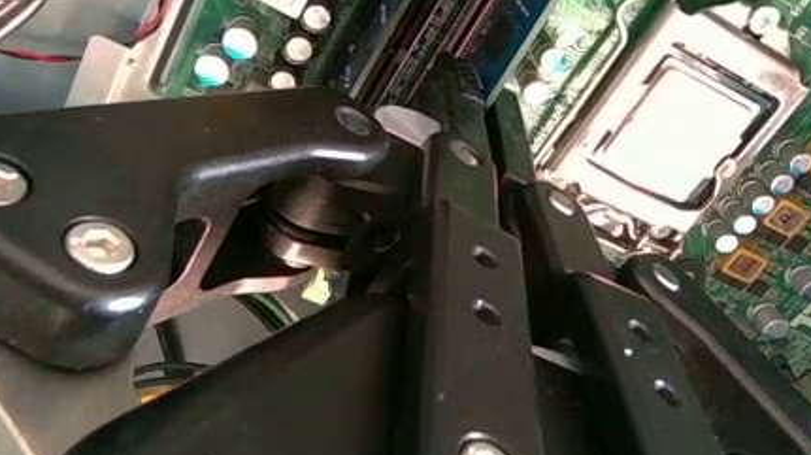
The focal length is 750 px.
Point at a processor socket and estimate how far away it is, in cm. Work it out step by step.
Pixel: (679, 117)
Edge pixels: (608, 205), (748, 34)
Span in the image = √((748 − 608)² + (205 − 34)²) = 221 px
True span ≈ 5.5 cm
Distance from the camera = focal length × true span ÷ span in the image = 750 × 5.5 ÷ 221 = 18.7 cm
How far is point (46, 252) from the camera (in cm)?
6.9
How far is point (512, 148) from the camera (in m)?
0.147
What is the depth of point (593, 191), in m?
0.198
